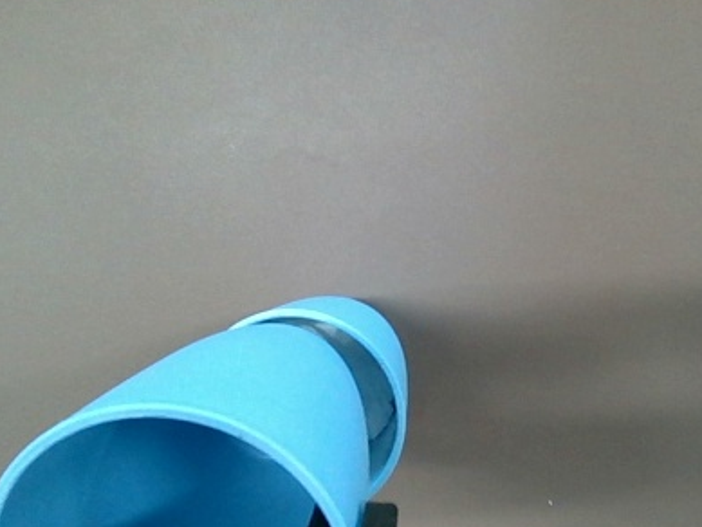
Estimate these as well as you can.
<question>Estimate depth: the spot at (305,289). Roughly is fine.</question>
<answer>Roughly 35 centimetres from the viewpoint.</answer>
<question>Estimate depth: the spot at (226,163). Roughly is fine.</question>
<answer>Roughly 35 centimetres from the viewpoint.</answer>
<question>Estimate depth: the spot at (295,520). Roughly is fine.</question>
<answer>Roughly 22 centimetres from the viewpoint.</answer>
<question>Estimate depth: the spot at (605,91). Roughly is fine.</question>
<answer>Roughly 32 centimetres from the viewpoint.</answer>
